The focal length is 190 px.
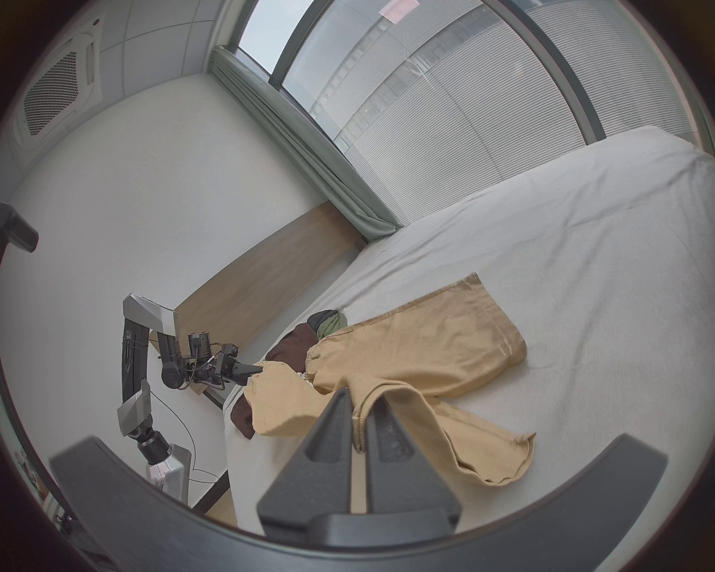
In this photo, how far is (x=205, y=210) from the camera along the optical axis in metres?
0.93

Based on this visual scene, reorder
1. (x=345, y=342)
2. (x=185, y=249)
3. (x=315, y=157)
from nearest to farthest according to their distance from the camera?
(x=345, y=342)
(x=185, y=249)
(x=315, y=157)

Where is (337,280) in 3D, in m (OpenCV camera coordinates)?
(-0.111, -0.035, 1.146)

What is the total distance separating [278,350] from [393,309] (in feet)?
1.34

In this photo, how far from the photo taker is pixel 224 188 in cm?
101.3

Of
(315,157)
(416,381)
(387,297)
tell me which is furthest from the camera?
(315,157)

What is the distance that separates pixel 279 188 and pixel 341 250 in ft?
2.10

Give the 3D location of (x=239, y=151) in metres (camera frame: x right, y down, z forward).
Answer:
(-0.859, -0.991, 1.093)

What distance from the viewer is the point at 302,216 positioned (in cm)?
126.4

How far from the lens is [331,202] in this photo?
1317mm

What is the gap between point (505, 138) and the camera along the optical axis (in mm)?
676

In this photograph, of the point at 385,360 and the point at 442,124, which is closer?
the point at 385,360

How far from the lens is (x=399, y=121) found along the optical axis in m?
0.93

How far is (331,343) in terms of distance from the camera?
509 mm

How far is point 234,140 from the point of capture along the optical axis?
1.08 metres

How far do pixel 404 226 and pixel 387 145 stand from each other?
54.9 centimetres

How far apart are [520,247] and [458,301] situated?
0.633ft

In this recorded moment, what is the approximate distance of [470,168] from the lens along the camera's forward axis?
2.889 ft

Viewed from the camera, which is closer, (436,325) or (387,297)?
(436,325)

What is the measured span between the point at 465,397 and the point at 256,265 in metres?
1.12

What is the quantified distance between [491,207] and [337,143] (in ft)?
3.91

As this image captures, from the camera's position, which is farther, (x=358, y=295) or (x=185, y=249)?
(x=185, y=249)

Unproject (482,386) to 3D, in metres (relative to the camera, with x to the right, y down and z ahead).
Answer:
(0.152, 0.120, 0.192)
